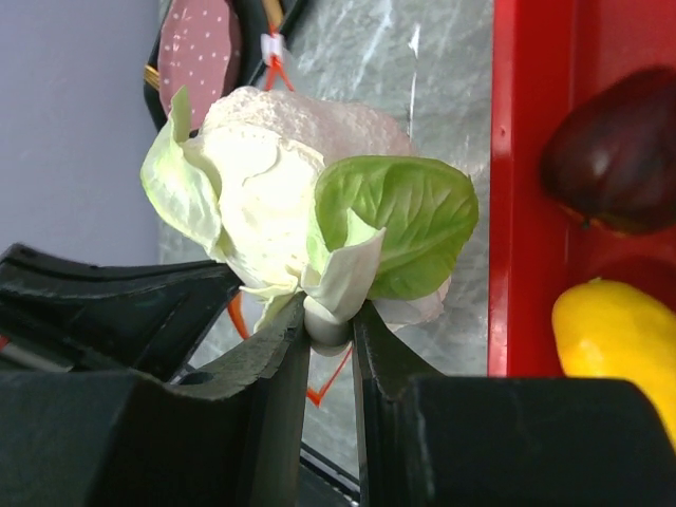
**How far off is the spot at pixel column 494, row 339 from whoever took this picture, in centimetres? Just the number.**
23

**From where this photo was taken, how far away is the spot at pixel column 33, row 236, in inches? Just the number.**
24

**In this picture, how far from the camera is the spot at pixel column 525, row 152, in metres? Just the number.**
0.22

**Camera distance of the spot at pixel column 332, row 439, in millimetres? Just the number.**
444

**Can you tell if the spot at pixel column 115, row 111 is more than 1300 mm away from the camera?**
No

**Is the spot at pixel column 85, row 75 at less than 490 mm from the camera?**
No

